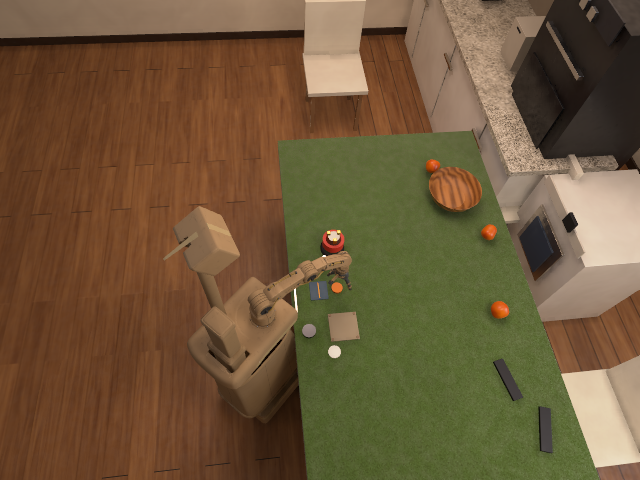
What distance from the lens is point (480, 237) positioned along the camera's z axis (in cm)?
257.7

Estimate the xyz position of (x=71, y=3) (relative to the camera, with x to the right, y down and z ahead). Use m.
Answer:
(-2.132, -2.029, 4.005)

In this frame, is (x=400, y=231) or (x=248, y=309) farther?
(x=400, y=231)

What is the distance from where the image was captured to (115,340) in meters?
2.955

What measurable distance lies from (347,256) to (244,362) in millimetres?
632

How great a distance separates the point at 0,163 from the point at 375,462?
3.506 m

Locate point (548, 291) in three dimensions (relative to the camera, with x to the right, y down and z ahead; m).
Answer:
(1.348, 0.304, 2.754)

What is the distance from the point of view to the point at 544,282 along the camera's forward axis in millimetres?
2789

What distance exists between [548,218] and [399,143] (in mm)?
972

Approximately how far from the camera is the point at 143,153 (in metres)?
3.722

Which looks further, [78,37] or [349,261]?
[78,37]

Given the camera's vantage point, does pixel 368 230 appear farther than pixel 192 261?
Yes

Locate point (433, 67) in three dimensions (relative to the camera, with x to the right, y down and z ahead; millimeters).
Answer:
(940, -1429, 3867)

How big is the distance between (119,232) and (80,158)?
800 millimetres

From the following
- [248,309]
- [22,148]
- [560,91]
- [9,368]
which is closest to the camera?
[248,309]

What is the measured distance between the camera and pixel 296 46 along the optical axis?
4.467 metres

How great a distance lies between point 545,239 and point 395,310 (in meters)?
1.046

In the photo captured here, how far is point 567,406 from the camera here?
213.8cm

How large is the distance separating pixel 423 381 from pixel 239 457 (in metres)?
1.206

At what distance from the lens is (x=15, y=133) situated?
3.761 meters

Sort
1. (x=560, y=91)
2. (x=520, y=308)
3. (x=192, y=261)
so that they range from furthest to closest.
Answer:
(x=560, y=91) → (x=520, y=308) → (x=192, y=261)

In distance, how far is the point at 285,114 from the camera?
4012 mm

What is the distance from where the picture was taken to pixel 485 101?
116.12 inches
